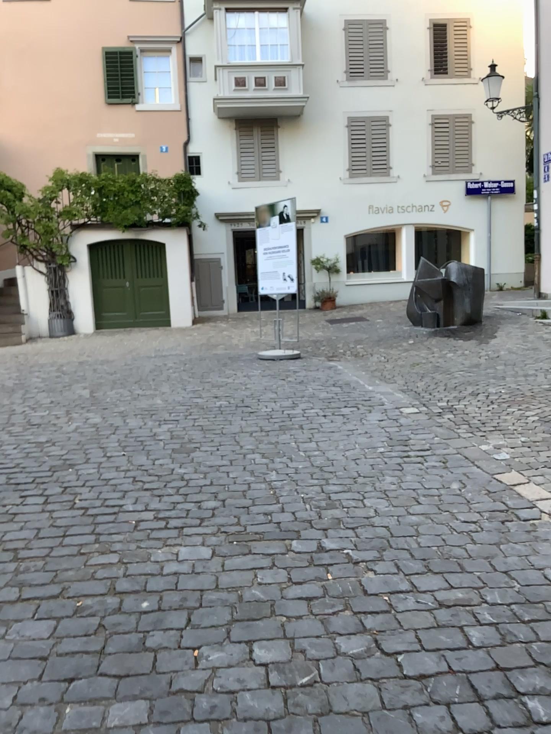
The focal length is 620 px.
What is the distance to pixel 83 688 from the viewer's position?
1.91 meters

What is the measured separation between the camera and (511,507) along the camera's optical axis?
319cm

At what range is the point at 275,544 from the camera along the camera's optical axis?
9.39 ft

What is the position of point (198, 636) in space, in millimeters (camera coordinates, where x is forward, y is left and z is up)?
(2164, 268, -977)

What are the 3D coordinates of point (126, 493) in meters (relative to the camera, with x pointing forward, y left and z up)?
(3.59, 0.86, -0.78)

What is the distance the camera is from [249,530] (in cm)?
303

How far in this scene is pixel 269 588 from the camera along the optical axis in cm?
248

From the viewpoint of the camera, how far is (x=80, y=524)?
3.15m

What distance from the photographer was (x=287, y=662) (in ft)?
6.59

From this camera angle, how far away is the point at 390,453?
4176mm

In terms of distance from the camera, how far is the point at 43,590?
2.51m

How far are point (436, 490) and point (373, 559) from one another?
917mm

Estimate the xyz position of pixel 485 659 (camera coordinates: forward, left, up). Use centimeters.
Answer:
(201, -69, -98)

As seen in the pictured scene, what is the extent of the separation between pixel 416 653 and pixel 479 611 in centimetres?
38

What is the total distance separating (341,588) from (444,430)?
2.46 meters

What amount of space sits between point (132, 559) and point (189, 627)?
641 millimetres
